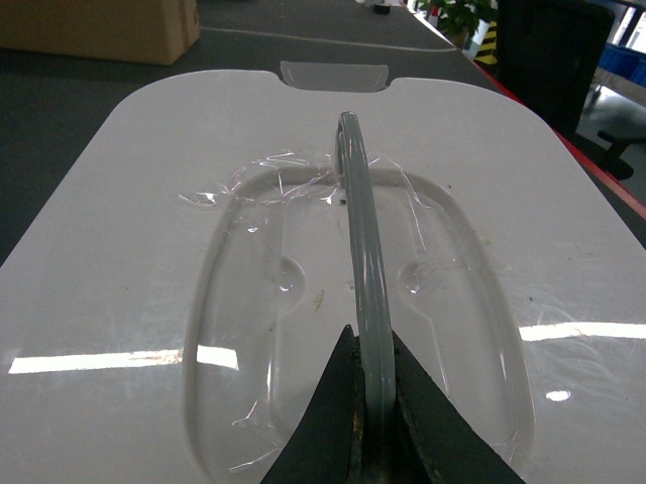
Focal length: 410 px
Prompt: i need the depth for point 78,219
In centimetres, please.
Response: 15.2 cm

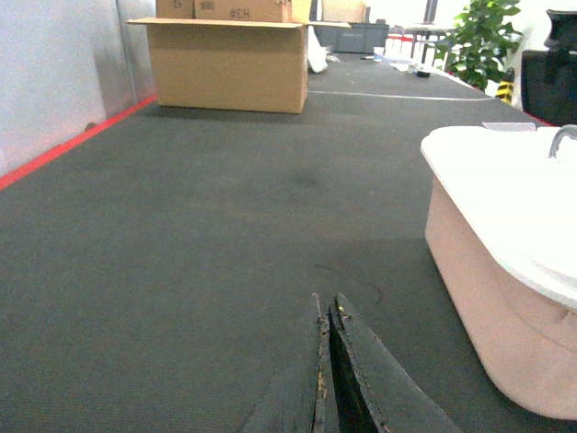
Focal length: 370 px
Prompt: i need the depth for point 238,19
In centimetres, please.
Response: 106.1 cm

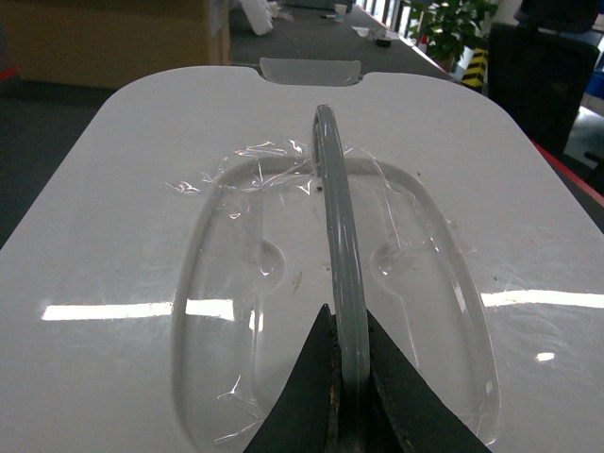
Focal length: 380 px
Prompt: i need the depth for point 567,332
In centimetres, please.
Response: 13.3 cm

